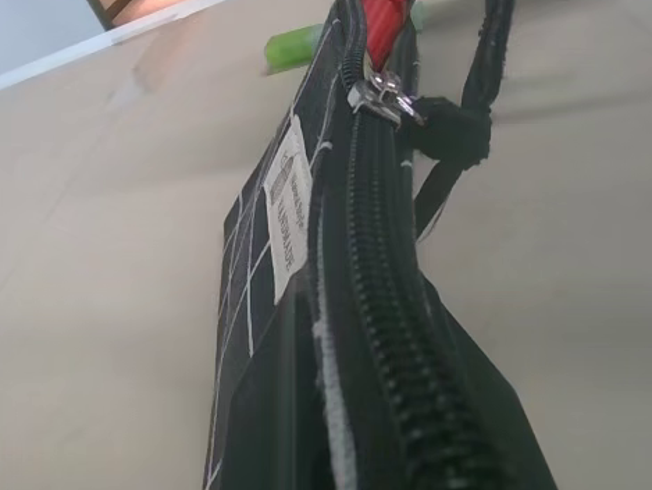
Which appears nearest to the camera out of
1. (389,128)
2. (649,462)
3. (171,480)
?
(389,128)

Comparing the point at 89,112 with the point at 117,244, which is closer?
the point at 117,244

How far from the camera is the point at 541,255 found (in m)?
0.190

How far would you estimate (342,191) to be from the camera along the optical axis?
0.079 meters

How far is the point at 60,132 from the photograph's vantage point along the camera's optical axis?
0.508 metres

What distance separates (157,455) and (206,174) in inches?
7.19

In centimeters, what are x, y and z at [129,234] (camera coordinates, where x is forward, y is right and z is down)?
(31.4, -11.4, -0.6)

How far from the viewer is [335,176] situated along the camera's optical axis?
0.271ft

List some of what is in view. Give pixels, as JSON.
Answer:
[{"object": "grid pouch", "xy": [334, 330]}, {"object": "white label", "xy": [291, 205]}]

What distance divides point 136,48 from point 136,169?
1.124 ft

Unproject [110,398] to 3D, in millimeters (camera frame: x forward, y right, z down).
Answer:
(221, -89, 63)

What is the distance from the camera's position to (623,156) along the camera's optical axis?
21.0cm

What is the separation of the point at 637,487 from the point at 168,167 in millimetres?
306

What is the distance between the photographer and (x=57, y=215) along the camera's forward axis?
37.3 cm

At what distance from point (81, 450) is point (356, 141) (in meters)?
0.183

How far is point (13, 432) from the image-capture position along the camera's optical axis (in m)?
0.229

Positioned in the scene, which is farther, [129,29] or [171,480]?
[129,29]

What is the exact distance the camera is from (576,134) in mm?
229
